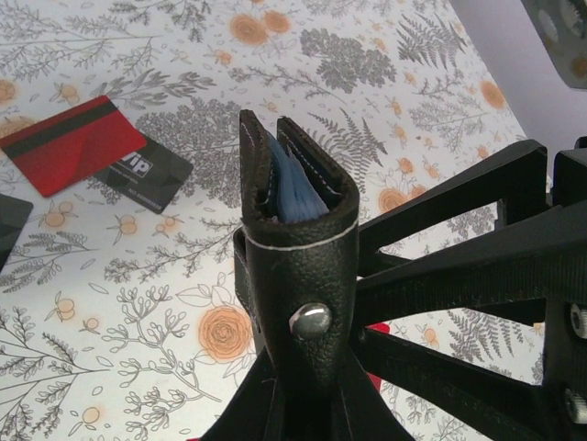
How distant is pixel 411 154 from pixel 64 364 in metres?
0.376

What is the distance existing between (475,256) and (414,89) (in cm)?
45.5

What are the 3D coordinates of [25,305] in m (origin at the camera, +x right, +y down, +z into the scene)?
(-0.168, 0.053, 0.251)

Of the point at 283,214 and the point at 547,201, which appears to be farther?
the point at 547,201

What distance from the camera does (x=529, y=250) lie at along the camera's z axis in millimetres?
77

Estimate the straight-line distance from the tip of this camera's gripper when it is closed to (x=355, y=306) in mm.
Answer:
19

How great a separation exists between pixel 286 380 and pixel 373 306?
0.041 metres

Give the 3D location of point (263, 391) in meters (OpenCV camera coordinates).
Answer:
(-0.005, 0.030, 0.069)

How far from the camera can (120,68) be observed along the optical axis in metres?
0.338

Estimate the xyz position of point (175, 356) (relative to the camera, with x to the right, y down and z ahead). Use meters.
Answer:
(-0.081, 0.093, 0.275)

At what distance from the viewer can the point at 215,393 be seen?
276 mm

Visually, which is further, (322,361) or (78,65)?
(78,65)

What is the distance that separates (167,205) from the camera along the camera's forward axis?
0.311 m

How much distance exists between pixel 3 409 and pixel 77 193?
0.461 ft

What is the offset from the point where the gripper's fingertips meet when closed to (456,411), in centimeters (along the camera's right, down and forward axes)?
(3.7, 1.4, 0.4)

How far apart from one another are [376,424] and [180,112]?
13.07 inches

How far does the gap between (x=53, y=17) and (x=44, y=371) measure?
0.278 meters

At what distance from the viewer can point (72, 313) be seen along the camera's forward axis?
10.21 inches

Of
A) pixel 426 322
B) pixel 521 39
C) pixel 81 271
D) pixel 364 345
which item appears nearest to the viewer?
pixel 364 345

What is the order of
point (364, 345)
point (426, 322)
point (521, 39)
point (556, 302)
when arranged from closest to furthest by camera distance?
point (556, 302)
point (364, 345)
point (426, 322)
point (521, 39)

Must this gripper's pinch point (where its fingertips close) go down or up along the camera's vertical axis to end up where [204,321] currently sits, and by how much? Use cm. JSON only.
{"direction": "down", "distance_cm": 3.9}

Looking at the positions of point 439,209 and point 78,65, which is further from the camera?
point 78,65

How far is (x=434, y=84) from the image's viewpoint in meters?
0.512

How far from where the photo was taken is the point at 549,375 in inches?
3.64

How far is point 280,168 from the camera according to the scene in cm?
7.7

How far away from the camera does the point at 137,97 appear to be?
33.4 cm

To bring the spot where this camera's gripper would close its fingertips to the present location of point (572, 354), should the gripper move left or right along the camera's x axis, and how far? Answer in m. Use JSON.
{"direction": "right", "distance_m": 0.056}
